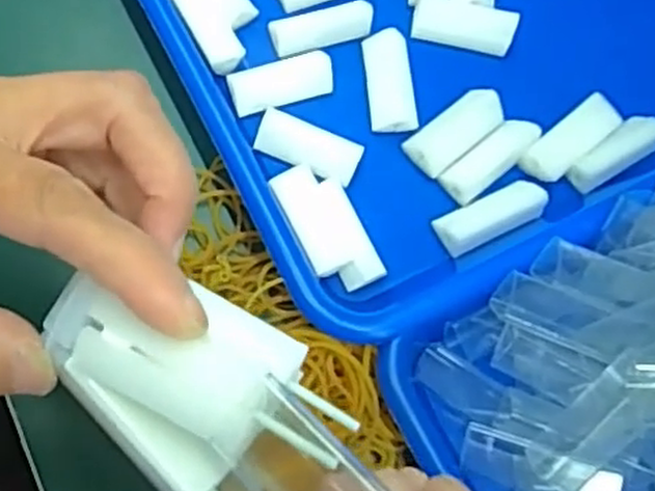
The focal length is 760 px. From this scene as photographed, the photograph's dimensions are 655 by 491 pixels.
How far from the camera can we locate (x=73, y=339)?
17.6 centimetres

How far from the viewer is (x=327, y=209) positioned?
32.3cm

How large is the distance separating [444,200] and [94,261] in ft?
0.696

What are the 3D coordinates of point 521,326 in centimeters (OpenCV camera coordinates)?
(7.7, 3.2, 32.6)

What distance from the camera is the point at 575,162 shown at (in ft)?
1.152

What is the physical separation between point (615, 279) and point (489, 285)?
0.160ft

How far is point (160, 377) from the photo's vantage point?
0.565 ft

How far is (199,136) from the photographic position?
1.079 feet

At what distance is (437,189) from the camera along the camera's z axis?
1.140 ft

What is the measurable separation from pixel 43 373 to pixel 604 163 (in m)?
0.265

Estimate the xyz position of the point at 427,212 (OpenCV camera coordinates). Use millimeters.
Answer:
(43, -16, 347)

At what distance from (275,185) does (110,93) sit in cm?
14.7

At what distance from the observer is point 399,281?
33.2cm

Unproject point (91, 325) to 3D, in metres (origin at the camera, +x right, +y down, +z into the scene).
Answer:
(-0.056, 0.019, 0.176)

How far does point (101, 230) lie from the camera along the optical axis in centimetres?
16.2

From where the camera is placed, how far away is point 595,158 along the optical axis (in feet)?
1.156
